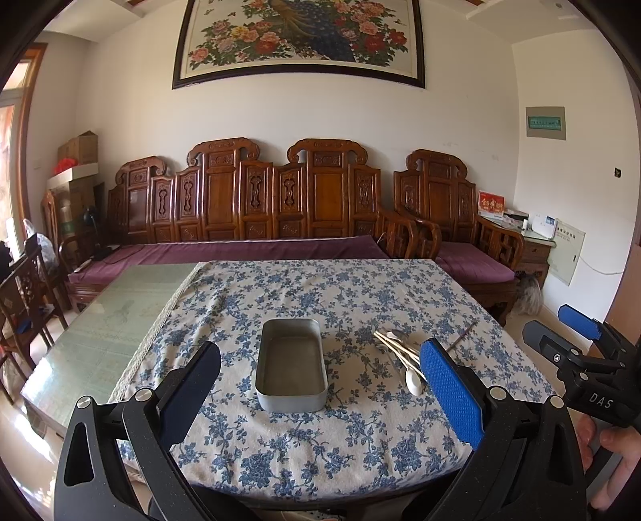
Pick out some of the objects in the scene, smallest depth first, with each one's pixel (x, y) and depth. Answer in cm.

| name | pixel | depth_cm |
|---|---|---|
| floral tablecloth | [371, 435] | 33.2 |
| white spoon | [414, 383] | 41.3 |
| gray metal tray | [291, 377] | 44.8 |
| wooden sofa | [228, 203] | 148.0 |
| wooden armchair | [434, 191] | 153.7 |

